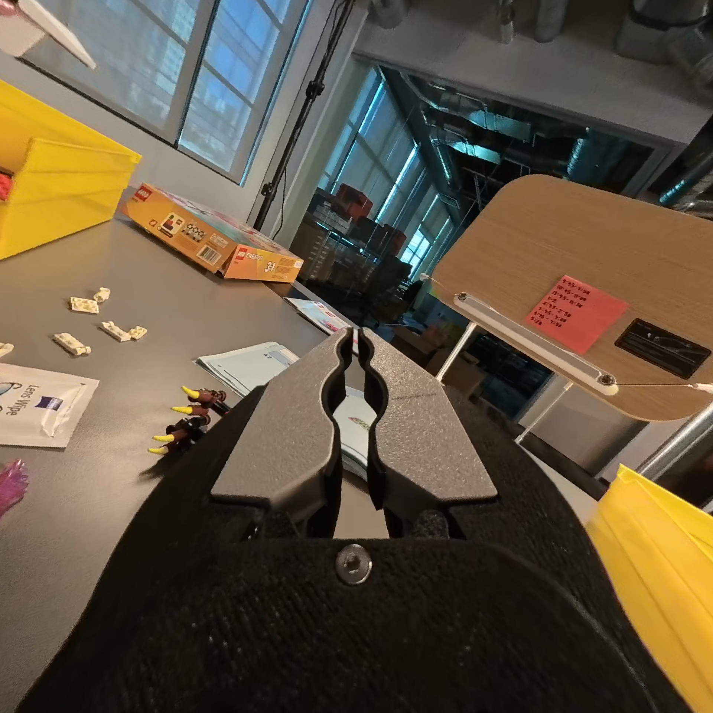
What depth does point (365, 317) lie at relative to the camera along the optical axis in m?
4.30

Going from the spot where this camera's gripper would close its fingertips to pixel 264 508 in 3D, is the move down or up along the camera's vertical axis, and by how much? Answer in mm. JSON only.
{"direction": "down", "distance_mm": 46}

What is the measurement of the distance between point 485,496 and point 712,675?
0.24m

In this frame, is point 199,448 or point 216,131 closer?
point 199,448

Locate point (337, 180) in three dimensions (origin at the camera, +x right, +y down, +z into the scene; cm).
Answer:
(-28.2, -254.8, 432.6)

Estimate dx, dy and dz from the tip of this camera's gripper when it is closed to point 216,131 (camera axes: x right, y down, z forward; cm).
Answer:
(-132.5, -212.2, 268.3)

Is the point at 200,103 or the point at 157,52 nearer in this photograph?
the point at 157,52

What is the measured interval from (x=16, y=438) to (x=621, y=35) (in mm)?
3383

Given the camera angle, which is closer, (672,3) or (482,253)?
(482,253)

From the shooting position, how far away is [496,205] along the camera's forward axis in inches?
18.00

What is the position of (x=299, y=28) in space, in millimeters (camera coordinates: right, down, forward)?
(-537, -3073, 2798)

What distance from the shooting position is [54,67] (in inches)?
75.47

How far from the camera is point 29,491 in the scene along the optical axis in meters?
0.13

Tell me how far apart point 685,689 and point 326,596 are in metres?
0.28

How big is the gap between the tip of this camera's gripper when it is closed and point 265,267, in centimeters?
47.8

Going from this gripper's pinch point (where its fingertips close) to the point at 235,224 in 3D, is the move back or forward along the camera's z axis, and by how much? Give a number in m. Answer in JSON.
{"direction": "forward", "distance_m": 0.458}

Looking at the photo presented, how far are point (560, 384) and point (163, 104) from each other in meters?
4.71

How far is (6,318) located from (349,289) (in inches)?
184.47

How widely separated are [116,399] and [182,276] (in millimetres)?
276

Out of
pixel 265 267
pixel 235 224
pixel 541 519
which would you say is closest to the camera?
pixel 541 519

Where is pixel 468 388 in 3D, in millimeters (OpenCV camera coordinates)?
(1035, 294, 2766)

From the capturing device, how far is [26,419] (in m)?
0.15

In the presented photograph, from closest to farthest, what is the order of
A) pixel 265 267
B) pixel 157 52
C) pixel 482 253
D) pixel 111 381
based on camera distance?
pixel 111 381 < pixel 482 253 < pixel 265 267 < pixel 157 52

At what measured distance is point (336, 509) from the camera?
0.20 meters

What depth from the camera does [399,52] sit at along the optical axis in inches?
109.17

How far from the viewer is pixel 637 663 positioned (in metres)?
0.04

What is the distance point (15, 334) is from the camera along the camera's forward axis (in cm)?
19.0
